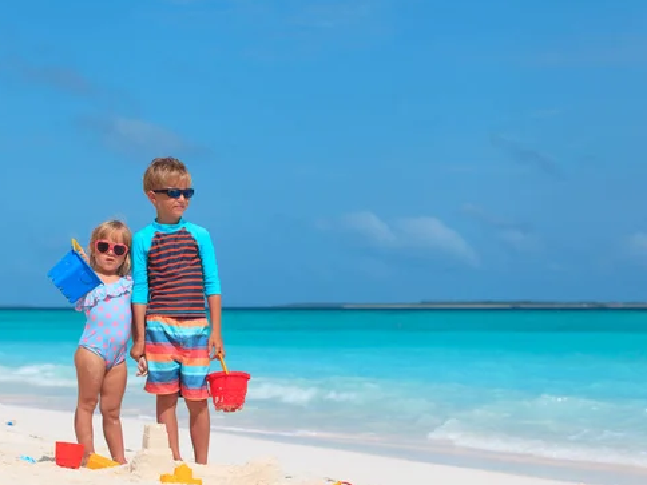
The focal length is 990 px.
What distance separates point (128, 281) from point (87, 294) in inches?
8.4

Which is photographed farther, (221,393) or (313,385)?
(313,385)

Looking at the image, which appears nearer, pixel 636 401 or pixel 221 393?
pixel 221 393

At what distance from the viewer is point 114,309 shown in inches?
189

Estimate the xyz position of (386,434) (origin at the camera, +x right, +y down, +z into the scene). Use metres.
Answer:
(0.56, 1.70, 8.80)

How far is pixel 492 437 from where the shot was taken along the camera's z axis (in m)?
8.59

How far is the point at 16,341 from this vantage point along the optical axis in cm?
2708

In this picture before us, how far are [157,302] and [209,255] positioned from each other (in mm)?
348

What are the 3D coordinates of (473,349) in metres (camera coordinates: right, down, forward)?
(3.40, 2.42, 22.54)

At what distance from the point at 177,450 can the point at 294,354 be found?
15.5 meters

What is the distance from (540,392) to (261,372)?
5.11 metres

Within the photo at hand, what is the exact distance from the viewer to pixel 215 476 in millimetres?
4562

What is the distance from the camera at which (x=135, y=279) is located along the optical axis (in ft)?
15.9

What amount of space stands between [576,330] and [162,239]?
3066 cm

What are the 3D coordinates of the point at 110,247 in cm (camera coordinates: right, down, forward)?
(-105, 3, 487)

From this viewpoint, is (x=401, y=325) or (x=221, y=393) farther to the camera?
(x=401, y=325)

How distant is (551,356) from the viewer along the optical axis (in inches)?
780

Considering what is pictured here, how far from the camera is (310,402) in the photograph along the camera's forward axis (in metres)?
11.4

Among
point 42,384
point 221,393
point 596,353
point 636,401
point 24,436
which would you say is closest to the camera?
point 221,393

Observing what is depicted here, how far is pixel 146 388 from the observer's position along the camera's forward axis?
15.8 feet

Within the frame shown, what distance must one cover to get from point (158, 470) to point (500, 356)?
1597 centimetres

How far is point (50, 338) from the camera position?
28.6m

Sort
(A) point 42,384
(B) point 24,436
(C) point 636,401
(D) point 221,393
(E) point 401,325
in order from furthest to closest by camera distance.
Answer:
(E) point 401,325 > (A) point 42,384 > (C) point 636,401 > (B) point 24,436 > (D) point 221,393
